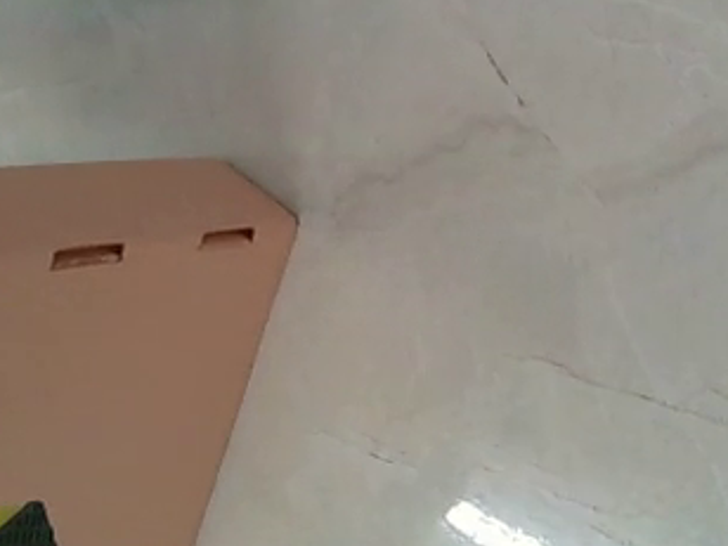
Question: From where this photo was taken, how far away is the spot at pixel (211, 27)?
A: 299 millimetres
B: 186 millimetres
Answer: A

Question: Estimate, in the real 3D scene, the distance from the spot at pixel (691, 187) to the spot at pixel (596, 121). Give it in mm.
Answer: 28 millimetres

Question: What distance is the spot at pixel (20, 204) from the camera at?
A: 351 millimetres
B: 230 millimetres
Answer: B

